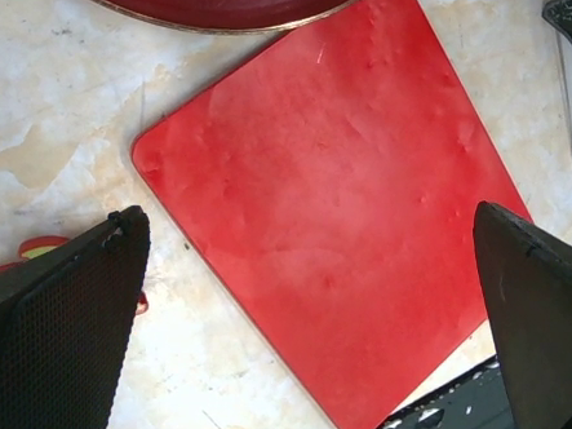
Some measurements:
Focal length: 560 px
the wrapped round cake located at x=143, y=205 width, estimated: not in frame
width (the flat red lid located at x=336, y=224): 201 millimetres
